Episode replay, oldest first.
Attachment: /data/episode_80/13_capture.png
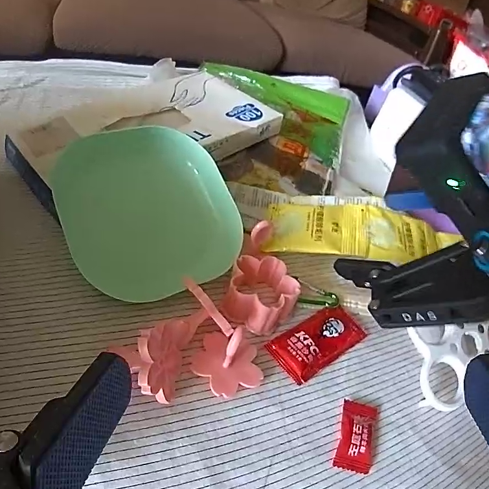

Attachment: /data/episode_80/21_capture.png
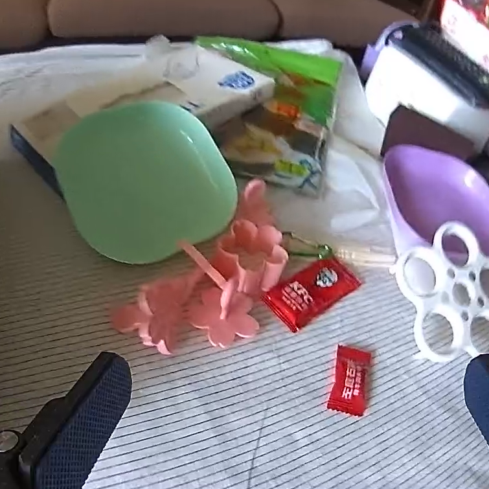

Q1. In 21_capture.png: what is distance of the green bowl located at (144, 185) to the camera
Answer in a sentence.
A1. The estimated depth of the green bowl located at (144, 185) from the camera is 284 mm.

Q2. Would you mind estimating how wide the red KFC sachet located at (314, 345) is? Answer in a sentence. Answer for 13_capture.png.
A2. To fit around the red KFC sachet located at (314, 345), the fingers should spread 36 mm.

